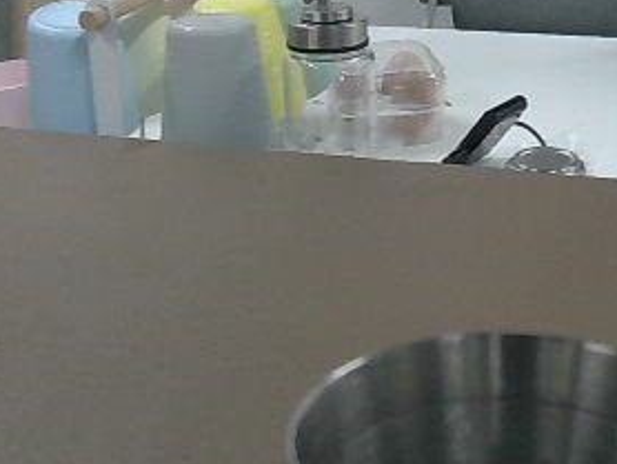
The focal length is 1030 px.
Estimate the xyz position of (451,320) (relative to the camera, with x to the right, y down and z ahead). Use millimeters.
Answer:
(59, 37, 422)

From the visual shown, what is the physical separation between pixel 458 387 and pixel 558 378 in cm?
1.9

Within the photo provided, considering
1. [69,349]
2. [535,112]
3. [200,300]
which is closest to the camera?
[69,349]

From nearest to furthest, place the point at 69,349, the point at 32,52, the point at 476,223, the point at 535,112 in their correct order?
1. the point at 69,349
2. the point at 476,223
3. the point at 32,52
4. the point at 535,112

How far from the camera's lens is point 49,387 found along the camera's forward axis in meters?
0.40

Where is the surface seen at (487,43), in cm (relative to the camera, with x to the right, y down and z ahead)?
(20.9, -22.1, 119.0)

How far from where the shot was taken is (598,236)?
0.48 meters

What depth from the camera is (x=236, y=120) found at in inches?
26.09

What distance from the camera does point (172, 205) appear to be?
0.55 meters

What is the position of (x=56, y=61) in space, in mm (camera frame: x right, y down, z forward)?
(-160, -110, 679)

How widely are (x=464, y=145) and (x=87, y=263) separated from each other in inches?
15.72

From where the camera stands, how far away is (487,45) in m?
1.18

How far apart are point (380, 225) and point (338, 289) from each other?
0.07 m

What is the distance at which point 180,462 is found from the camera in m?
0.35

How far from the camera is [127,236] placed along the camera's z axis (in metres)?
0.52

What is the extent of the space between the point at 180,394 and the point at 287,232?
137mm

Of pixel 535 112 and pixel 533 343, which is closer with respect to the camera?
pixel 533 343

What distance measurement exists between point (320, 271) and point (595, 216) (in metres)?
0.14

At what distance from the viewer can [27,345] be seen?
1.403ft

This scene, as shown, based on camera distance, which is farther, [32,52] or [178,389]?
[32,52]

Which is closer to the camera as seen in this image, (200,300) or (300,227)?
(200,300)

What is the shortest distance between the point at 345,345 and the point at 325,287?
0.162ft

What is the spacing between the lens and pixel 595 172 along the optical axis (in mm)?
822
